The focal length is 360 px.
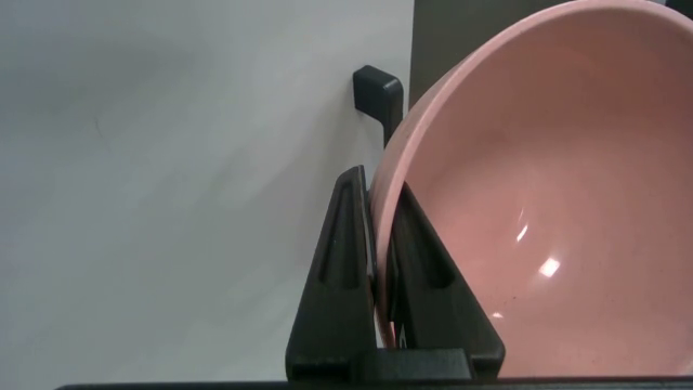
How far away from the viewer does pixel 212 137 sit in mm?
137

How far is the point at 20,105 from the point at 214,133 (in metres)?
0.056

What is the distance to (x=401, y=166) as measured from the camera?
0.302 ft

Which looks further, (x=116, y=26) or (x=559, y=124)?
(x=559, y=124)

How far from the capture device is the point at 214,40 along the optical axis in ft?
0.387

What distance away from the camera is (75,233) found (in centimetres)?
11.8

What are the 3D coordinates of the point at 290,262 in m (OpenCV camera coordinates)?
(-0.033, 0.039, 0.223)

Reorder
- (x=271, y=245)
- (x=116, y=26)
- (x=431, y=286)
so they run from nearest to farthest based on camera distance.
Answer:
(x=431, y=286) → (x=116, y=26) → (x=271, y=245)

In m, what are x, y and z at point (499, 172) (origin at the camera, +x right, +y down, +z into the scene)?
(0.067, -0.012, 0.156)

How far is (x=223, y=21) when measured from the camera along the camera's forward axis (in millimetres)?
117

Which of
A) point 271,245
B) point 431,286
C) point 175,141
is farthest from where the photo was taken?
point 271,245

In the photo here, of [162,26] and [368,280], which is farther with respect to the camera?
[162,26]

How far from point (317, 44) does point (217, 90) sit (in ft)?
0.158

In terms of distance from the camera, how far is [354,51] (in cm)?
16.9

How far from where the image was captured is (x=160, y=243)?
5.71 inches

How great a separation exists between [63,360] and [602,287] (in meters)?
0.223

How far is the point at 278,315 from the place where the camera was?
246mm

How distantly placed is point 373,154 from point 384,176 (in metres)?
0.131

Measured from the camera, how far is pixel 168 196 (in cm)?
13.6

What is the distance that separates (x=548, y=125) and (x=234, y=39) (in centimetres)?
12.6

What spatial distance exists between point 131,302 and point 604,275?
0.202 m

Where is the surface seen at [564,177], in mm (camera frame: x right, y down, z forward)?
(97, -10, 157)

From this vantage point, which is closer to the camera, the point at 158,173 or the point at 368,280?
the point at 368,280
